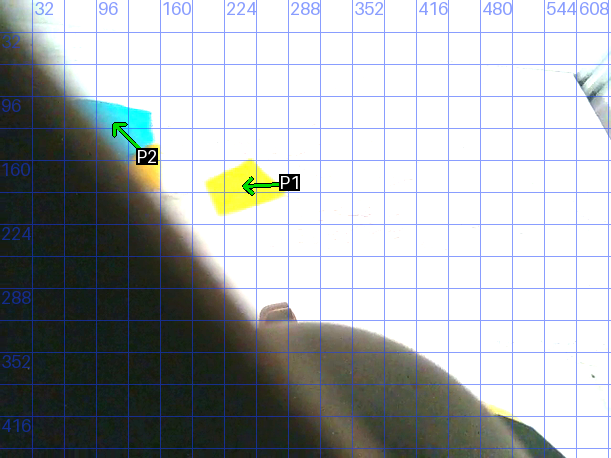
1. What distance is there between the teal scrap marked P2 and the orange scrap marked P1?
Around 138 millimeters, point to point.
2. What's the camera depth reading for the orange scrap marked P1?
It's roughly 330 millimeters from the lens.
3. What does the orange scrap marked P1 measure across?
I'd say 57 millimeters.
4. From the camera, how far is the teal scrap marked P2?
I'd say 346 millimeters.
